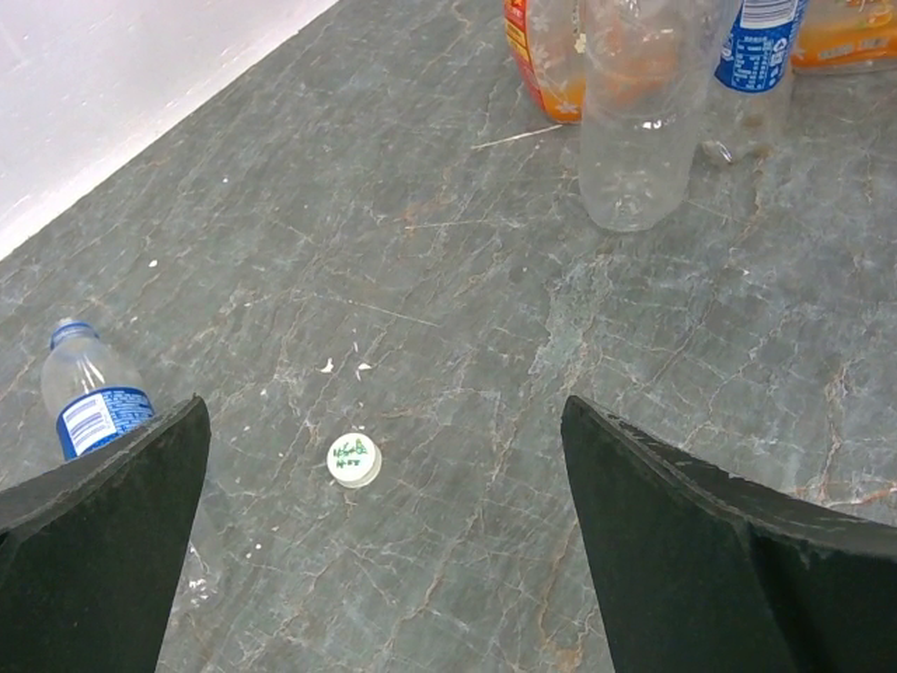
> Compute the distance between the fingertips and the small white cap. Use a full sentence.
Right now, the small white cap is 0.203 m from the gripper tips.
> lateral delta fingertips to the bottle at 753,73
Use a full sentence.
The lateral shift required before the jaws line up with the bottle at 753,73 is 0.202 m to the right.
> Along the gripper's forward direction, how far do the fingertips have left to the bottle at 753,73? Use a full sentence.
The approach depth from the fingertips to the bottle at 753,73 is about 0.241 m.
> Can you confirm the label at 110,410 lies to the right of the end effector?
No.
